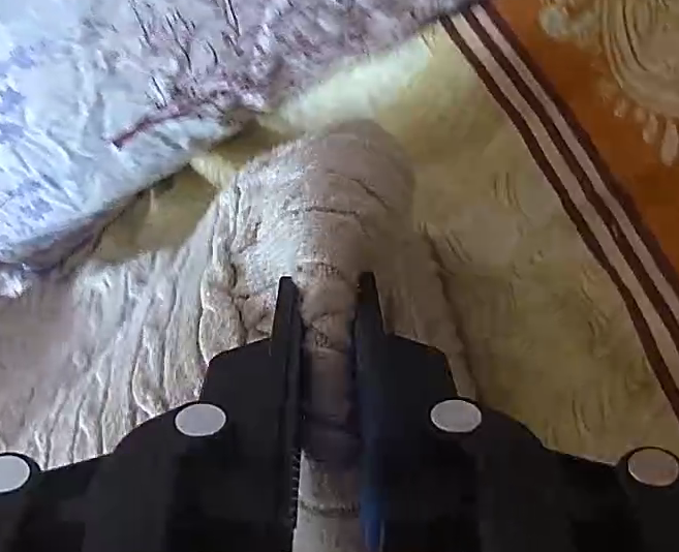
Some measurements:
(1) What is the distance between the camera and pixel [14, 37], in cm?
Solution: 15.3
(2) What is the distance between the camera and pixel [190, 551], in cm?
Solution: 7.1
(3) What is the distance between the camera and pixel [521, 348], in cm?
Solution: 15.5
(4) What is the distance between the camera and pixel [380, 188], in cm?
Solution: 14.8
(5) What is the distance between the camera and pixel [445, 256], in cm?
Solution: 17.2
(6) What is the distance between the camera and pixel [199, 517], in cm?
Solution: 7.6
